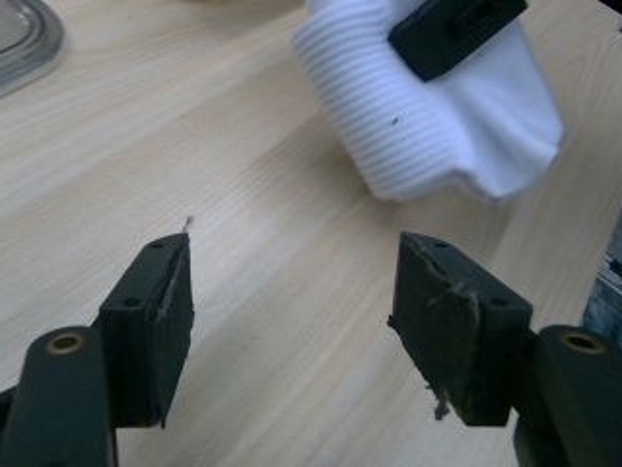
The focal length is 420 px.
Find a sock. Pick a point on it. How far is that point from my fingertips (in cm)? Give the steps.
Where the fingertips would meet: pixel (296, 261), depth: about 11.4 cm
Sock: pixel (432, 107), depth: about 14.8 cm
Forward = object depth - fingertip depth = 14.8 - 11.4 = 3.4 cm
Right of the fingertips: about 5.1 cm
Down from the fingertips: about -5.2 cm
Straight-line distance = sqrt(forward^2 + right^2 + down^2) = sqrt(3.4^2 + 5.1^2 + (-5.2)^2) = 8.0 cm
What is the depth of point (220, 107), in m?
0.200
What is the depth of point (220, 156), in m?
0.185
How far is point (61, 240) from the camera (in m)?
0.148
